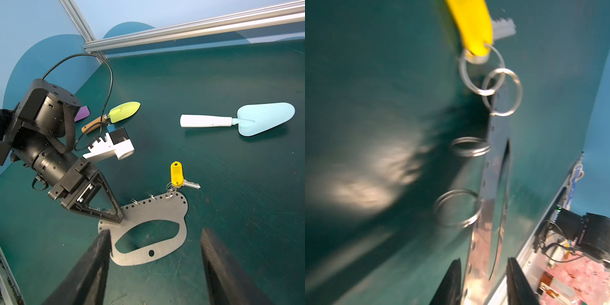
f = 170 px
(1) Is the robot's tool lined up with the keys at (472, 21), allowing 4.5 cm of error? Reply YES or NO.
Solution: NO
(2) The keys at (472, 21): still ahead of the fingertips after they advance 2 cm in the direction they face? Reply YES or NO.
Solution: YES
